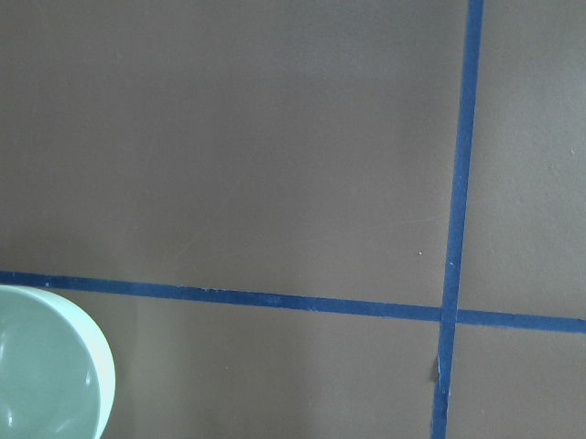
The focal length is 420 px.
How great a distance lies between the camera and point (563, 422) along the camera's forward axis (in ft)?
0.936

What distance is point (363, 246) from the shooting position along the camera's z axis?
292 millimetres

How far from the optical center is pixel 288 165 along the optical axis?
0.295m

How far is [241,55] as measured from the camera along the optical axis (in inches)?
11.63

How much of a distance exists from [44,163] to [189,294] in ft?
0.470

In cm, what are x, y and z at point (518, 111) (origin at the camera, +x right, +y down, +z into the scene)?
(15.0, -7.2, 28.2)

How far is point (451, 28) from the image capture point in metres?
0.284

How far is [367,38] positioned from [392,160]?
0.085 metres

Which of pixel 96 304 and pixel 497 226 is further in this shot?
pixel 96 304

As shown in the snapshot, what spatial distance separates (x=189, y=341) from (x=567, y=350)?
0.260 m

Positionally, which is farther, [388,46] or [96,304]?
[96,304]

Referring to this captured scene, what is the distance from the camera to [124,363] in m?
0.307

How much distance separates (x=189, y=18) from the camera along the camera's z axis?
0.298 meters

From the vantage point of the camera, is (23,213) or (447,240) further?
(23,213)

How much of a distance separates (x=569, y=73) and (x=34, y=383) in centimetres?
43.0

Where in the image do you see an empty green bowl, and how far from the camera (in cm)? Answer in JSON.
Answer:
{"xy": [46, 370], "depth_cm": 30.6}

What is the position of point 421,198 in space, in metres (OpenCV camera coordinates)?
(0.087, -0.014, 0.288)

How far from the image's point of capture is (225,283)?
30.0 cm
